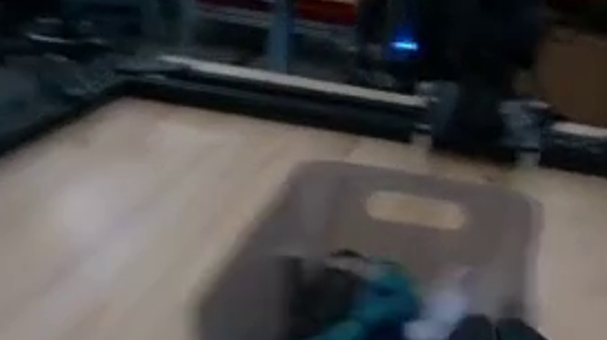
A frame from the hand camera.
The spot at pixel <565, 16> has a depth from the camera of 213.0 centimetres.
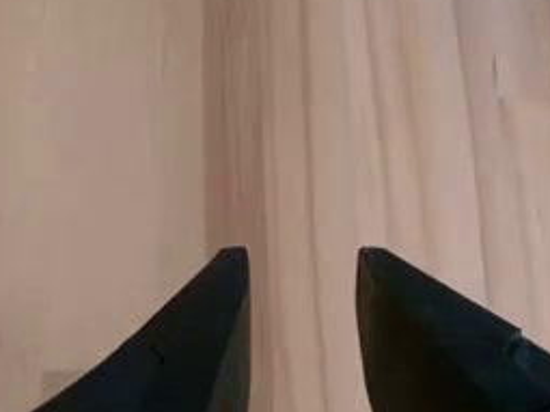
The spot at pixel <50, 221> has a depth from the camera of 26.3 centimetres.
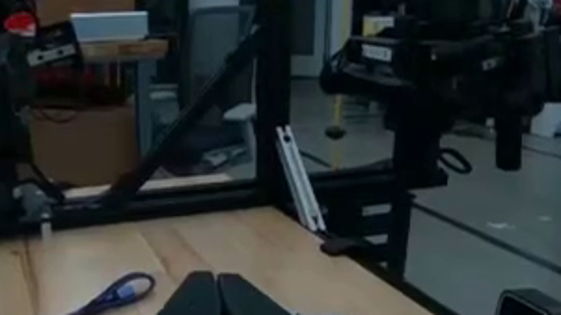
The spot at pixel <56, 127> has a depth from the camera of 210.6 centimetres.
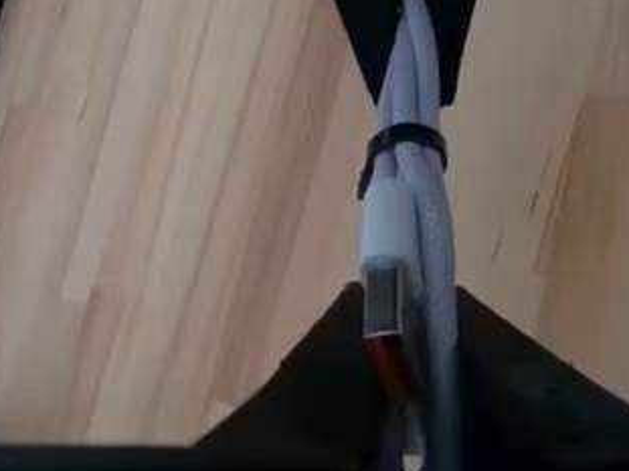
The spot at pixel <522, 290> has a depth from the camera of 25.5 centimetres.
